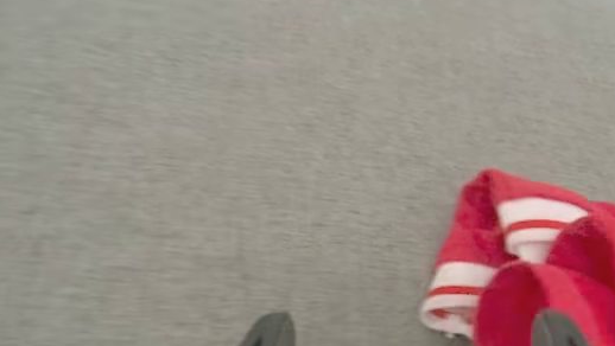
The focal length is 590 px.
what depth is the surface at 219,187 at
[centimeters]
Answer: Roughly 22.6 cm
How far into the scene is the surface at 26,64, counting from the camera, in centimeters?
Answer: Roughly 25.7 cm
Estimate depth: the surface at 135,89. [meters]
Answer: Roughly 0.255 m
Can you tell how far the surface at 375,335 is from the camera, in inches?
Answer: Roughly 7.6 in
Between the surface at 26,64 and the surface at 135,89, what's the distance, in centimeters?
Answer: Roughly 4.3 cm
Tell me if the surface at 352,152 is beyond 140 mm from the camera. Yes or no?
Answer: Yes
